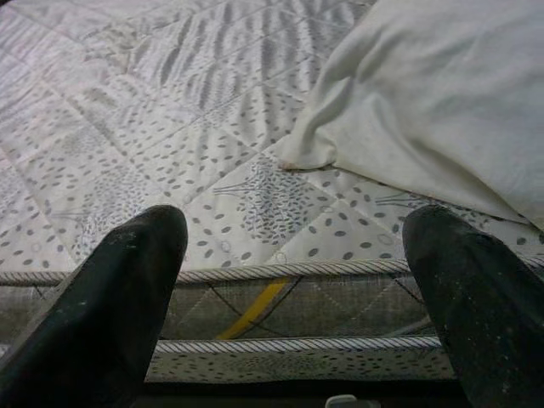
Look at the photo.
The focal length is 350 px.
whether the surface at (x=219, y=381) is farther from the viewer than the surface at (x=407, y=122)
yes

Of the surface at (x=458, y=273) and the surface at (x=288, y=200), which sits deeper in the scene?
the surface at (x=288, y=200)

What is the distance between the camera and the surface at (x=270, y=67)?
~18.5 in

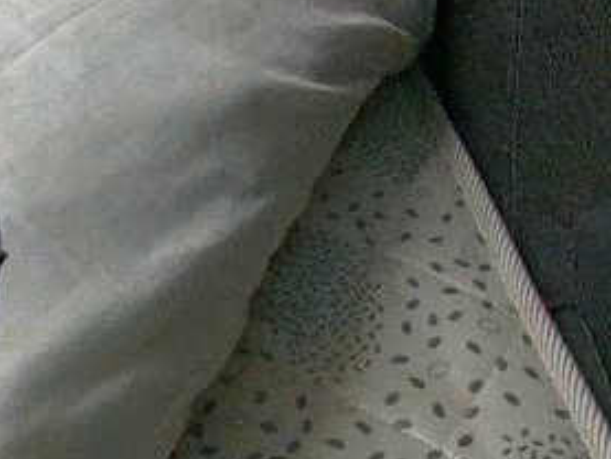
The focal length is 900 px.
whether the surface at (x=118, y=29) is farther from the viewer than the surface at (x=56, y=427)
yes

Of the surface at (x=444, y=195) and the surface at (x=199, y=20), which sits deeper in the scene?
the surface at (x=444, y=195)

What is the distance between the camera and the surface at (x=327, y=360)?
~18.0 in

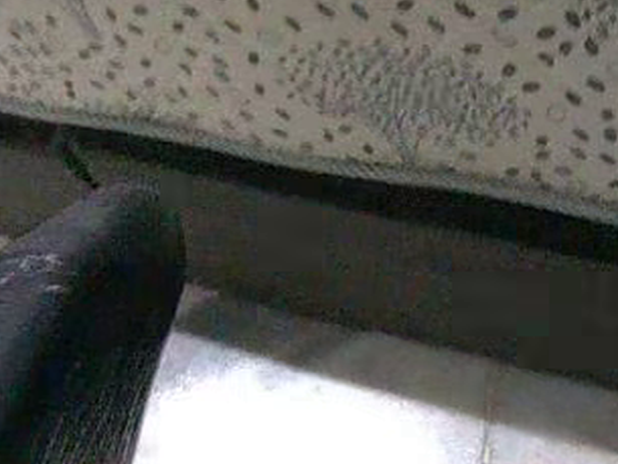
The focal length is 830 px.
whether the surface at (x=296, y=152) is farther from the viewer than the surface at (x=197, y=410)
no

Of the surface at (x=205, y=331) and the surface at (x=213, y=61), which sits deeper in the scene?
the surface at (x=205, y=331)

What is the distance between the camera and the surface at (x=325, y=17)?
~12.2 in

